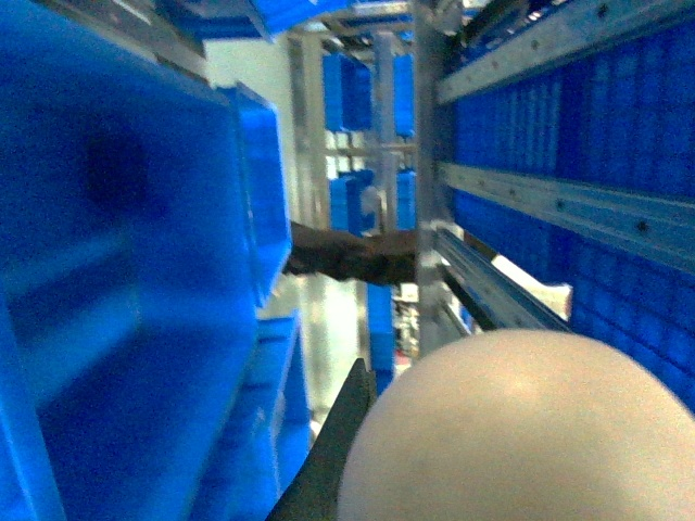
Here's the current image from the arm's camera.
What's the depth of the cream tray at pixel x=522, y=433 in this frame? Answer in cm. 7.2
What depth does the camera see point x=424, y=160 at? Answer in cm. 92.6
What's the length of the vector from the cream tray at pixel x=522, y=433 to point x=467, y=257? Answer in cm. 72.8
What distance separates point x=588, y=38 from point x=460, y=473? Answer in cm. 41.6
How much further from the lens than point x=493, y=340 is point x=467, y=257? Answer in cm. 68.9
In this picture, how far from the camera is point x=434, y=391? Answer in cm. 8.4
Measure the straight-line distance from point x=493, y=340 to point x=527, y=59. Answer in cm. 50.8
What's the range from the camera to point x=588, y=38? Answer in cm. 36.9
